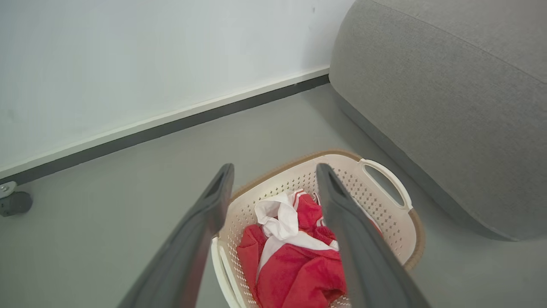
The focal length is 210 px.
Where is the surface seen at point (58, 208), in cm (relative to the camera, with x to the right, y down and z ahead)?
(-53.7, 11.5, 47.8)

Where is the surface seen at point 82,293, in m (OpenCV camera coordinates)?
(-0.380, 0.260, 0.376)

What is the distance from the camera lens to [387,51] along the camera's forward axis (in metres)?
0.396

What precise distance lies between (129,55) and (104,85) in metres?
0.095

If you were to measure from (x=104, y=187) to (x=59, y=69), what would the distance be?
28.3cm

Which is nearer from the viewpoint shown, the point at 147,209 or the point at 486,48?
the point at 486,48

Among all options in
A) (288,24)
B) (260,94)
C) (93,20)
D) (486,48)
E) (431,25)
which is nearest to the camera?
(486,48)

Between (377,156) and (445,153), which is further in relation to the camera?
(377,156)

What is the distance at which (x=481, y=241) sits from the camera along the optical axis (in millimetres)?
426

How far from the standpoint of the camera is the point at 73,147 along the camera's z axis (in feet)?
1.677

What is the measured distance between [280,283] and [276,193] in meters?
0.158

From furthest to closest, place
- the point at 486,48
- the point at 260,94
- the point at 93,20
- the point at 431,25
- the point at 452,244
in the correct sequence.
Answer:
the point at 260,94 → the point at 452,244 → the point at 93,20 → the point at 431,25 → the point at 486,48

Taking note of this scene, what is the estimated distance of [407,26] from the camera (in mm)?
359

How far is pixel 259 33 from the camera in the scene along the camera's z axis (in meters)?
0.534

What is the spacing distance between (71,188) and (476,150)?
34.79 inches

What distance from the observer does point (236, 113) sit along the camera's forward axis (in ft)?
2.208

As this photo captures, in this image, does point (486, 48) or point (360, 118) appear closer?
point (486, 48)

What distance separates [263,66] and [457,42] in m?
0.448

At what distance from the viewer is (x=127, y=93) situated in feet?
1.623

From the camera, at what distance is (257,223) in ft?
1.383

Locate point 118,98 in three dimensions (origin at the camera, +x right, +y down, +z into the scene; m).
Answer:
(-0.387, -0.160, 0.494)

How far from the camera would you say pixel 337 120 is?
64.4cm

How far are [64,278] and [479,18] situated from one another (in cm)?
89.8
